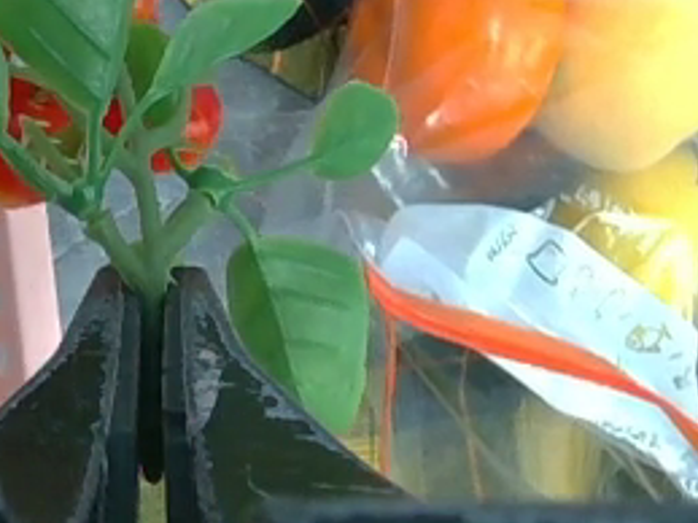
From the camera, how far is the point at (675,6)? about 14.2 in
Give me the depth of the point at (308,521). about 1.4 in
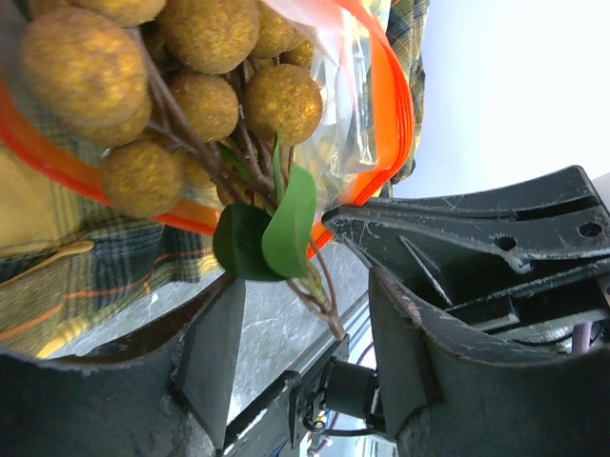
From the camera, how far is the point at (261,209)? about 4.9 in
Give me the depth of the point at (361,345). about 27.6 in
